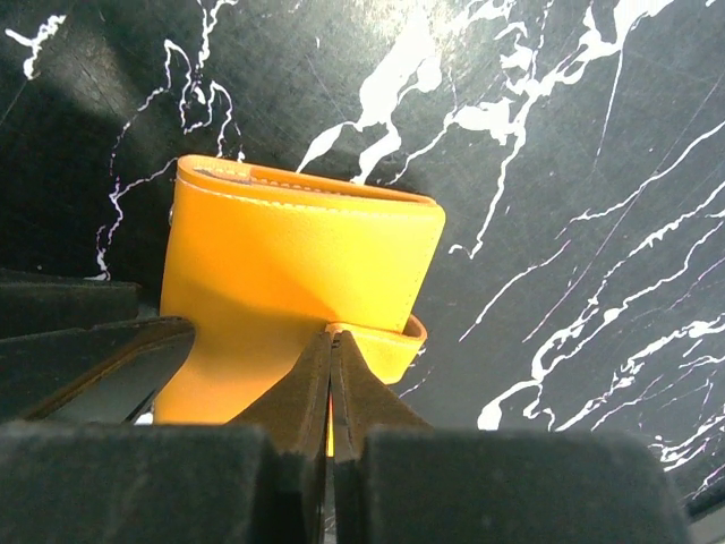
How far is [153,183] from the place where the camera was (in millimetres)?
127

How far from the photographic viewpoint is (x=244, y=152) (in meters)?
0.13

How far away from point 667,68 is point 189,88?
0.447 feet

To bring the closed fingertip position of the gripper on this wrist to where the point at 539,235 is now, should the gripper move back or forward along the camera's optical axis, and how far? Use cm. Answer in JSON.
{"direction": "forward", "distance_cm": 2.4}

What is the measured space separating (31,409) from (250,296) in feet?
0.23

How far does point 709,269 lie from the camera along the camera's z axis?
209mm

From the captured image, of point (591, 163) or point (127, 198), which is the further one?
point (591, 163)

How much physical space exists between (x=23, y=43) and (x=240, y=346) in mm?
92

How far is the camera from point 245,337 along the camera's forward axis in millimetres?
145

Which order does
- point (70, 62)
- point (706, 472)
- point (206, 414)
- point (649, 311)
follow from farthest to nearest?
1. point (706, 472)
2. point (649, 311)
3. point (206, 414)
4. point (70, 62)

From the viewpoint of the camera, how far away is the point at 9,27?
0.327 ft

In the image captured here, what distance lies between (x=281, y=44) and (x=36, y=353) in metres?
0.09

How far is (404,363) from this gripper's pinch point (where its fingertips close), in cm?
3.1

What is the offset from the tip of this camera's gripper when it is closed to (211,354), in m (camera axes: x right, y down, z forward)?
(-0.036, 0.004, -0.002)

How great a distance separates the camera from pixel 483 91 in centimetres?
13.7

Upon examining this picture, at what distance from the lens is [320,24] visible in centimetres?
11.6

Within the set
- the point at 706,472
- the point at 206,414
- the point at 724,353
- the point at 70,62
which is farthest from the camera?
the point at 706,472

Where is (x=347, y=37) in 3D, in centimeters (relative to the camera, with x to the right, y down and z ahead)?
(-0.4, -5.7, 12.0)

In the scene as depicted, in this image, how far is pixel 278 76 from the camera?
0.12m

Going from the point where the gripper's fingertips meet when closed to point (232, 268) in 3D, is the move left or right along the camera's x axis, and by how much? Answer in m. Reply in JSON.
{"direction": "left", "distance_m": 0.025}

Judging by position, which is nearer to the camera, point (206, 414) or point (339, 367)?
point (339, 367)

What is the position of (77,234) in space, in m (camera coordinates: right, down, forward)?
(-0.078, -0.010, 0.129)

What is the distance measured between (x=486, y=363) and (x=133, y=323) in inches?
5.59

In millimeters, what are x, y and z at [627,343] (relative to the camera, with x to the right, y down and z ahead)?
(117, 32, 224)

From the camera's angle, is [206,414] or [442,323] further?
[442,323]

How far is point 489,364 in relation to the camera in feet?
0.68

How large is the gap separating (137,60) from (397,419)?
0.10 m
